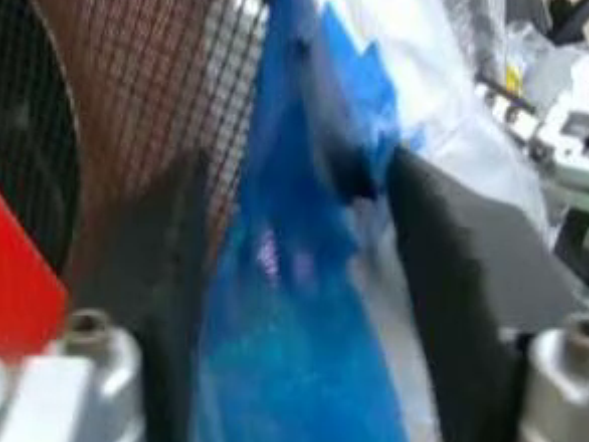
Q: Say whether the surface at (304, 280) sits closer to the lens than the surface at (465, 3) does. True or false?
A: true
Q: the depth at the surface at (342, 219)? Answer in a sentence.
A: The surface at (342, 219) appears at a camera distance of 126 mm.
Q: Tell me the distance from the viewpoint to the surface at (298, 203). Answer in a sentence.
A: Measured from the camera, the surface at (298, 203) is 125 mm away.
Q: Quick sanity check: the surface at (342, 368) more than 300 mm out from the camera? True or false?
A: false
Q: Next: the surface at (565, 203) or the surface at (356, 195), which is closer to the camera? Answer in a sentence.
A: For the surface at (565, 203) versus the surface at (356, 195), closer to the camera is the surface at (356, 195).
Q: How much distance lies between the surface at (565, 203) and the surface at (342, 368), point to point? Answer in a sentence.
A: The Euclidean distance from the surface at (565, 203) to the surface at (342, 368) measures 152 mm.
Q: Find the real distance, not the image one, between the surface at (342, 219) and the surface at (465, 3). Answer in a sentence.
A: Measured in 3D, the distance from the surface at (342, 219) to the surface at (465, 3) is 203 mm.
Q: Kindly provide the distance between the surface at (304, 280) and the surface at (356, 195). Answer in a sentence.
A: The real-world distance between the surface at (304, 280) and the surface at (356, 195) is approximately 16 mm.
